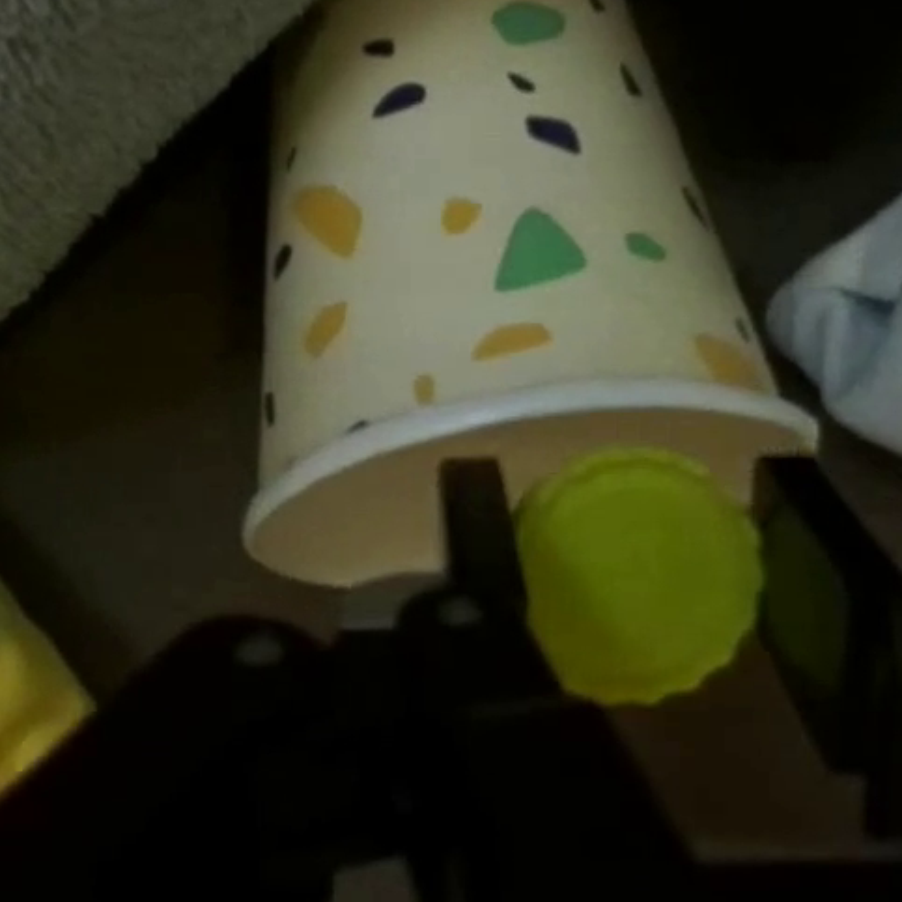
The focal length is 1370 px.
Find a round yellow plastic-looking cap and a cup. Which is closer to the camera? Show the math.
Round yellow plastic-looking cap: pixel (634, 538), depth: about 16.1 cm
Cup: pixel (508, 324), depth: about 19.1 cm
Depths: 16.1 < 19.1
Answer: round yellow plastic-looking cap
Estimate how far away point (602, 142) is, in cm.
20.5
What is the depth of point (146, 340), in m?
0.277
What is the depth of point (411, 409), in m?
0.192
